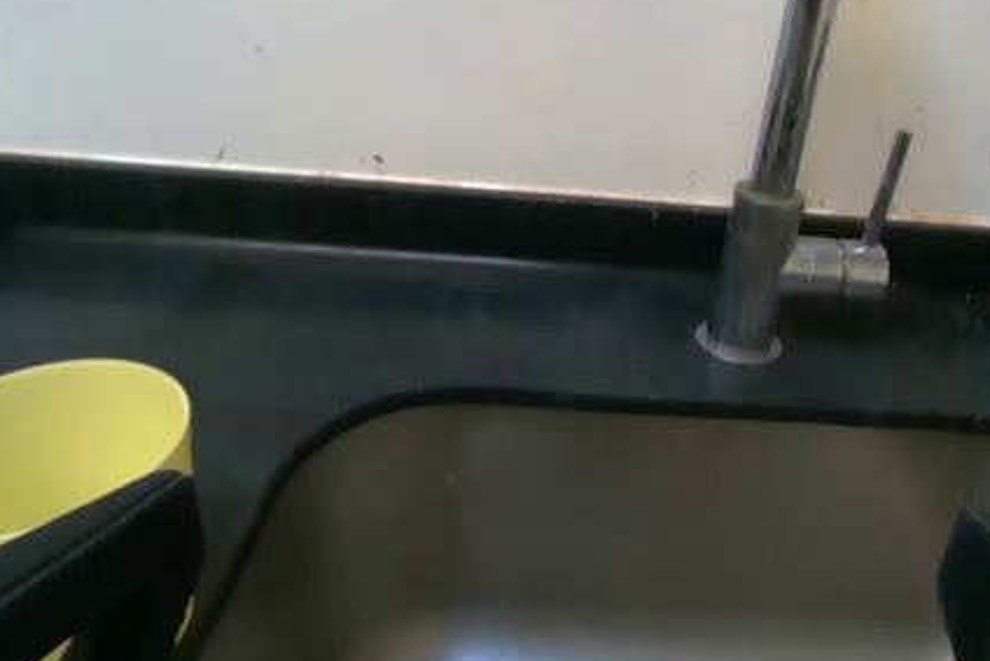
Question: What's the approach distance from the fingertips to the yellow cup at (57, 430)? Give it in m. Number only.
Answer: 0.123

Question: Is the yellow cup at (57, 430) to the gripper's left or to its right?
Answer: left

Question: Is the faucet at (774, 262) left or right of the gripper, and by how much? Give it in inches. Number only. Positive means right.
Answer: +3.9

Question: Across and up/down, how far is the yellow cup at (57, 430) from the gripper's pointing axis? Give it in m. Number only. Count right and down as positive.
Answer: -0.173, +0.092

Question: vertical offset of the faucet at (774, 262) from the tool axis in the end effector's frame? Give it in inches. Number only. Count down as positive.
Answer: +4.4

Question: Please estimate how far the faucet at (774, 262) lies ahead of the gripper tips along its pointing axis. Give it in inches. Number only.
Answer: 11.1

